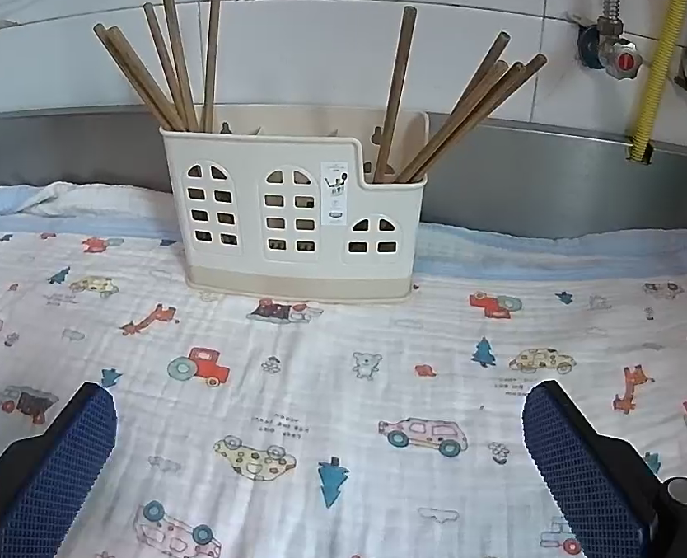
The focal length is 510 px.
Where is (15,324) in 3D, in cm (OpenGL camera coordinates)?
(-27.7, -4.3, -36.6)

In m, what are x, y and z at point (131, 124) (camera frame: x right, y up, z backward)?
(-0.219, 0.159, -0.476)

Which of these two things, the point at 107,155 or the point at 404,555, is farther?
the point at 107,155

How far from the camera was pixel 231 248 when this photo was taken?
394 mm

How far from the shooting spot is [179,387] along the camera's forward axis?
0.332 metres

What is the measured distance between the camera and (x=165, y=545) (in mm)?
237

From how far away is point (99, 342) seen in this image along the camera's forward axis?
35.9cm

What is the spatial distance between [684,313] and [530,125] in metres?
0.237

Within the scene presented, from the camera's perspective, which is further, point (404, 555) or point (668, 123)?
point (668, 123)

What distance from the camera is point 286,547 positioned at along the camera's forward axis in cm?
24.3

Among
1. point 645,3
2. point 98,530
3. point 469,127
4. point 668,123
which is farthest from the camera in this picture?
point 668,123

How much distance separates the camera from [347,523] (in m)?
0.256

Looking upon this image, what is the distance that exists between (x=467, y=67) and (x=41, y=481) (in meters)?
0.470

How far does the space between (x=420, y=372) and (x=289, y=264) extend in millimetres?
131

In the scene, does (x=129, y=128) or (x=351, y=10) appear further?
(x=129, y=128)

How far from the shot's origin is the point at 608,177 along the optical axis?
462 mm

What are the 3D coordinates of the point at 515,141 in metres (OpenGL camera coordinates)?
(0.165, 0.129, -0.452)

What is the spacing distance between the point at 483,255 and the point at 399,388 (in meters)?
0.187

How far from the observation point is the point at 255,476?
0.915 ft

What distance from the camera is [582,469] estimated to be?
86 mm

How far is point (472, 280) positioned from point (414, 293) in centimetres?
5.8

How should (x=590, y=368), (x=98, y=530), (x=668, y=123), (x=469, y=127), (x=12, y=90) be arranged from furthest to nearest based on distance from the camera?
(x=12, y=90) > (x=668, y=123) > (x=590, y=368) > (x=469, y=127) > (x=98, y=530)

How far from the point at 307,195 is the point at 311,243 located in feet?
0.138
